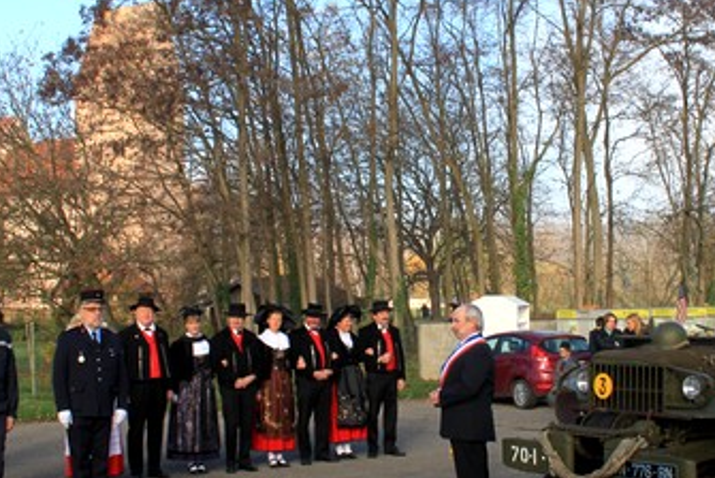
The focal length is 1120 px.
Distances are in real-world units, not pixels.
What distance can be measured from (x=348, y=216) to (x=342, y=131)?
10374mm

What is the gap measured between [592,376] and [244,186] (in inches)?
943

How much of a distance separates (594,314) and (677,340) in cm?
2262

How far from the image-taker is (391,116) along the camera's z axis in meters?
36.5

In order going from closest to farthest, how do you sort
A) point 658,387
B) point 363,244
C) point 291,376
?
point 658,387
point 291,376
point 363,244

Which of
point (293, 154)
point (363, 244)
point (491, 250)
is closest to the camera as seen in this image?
point (293, 154)

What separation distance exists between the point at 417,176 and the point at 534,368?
103 ft

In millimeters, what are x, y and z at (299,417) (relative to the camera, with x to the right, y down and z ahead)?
(-678, 2114, 13345)

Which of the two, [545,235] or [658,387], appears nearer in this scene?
[658,387]

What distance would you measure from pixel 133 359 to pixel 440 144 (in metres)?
31.1

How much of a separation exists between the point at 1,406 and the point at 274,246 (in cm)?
2414

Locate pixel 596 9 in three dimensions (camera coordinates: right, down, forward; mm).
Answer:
(8168, -7844, 37957)

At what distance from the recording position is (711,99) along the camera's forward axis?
43250mm

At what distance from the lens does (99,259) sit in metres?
27.4

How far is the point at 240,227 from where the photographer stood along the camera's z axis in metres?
31.2

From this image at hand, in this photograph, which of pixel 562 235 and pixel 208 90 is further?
pixel 562 235

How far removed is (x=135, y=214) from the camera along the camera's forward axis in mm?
28768

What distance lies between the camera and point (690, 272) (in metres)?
45.5

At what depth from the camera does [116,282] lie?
92.0ft

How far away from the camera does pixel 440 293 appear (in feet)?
188

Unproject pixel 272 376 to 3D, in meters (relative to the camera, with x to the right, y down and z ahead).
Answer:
(-0.99, 1.60, 13.12)

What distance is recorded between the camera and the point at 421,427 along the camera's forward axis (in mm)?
17717

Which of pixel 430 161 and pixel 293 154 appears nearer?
pixel 293 154
